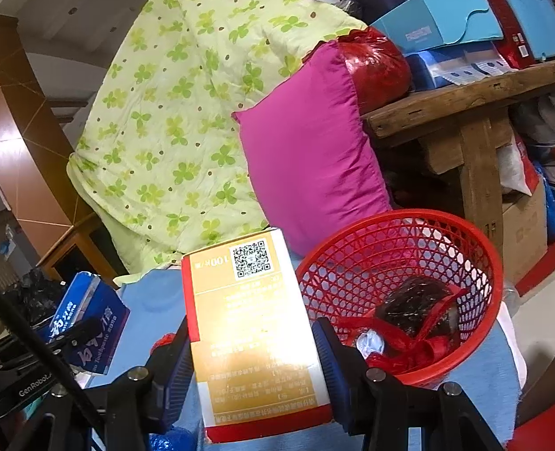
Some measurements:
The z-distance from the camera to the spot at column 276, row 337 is eighty-seven millimetres.
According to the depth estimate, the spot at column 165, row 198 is one thousand one hundred fifty-eight millimetres from the camera.
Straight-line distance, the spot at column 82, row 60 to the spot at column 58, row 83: four hundred thirty-five millimetres.
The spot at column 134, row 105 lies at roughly one thousand sixty-eight millimetres from the camera.
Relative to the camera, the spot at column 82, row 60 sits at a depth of two thousand one hundred seventy-nine millimetres.
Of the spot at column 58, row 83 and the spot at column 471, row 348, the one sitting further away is the spot at column 58, row 83.
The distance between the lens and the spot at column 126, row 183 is one thousand one hundred forty-three millimetres.
